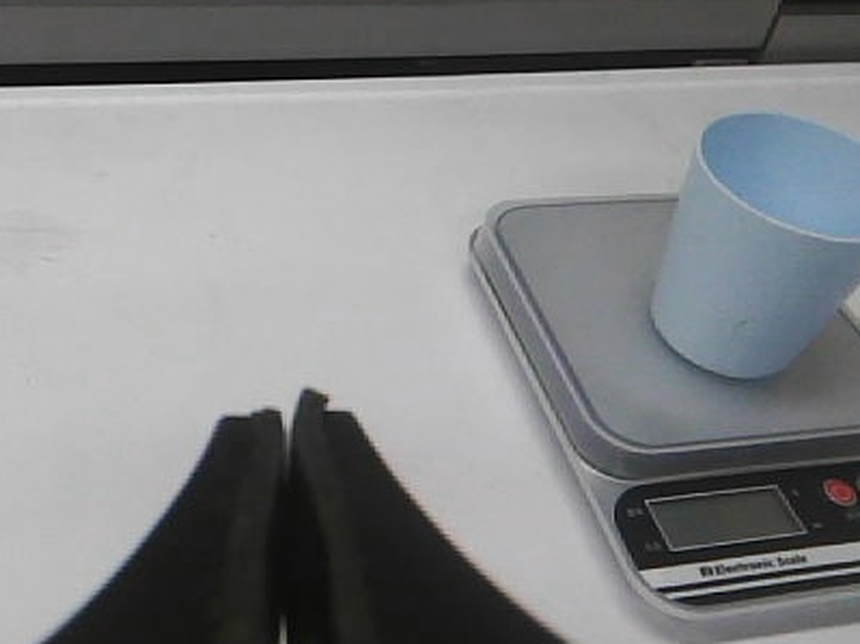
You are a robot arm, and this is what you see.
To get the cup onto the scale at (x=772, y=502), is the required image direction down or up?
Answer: down
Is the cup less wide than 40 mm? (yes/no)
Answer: no
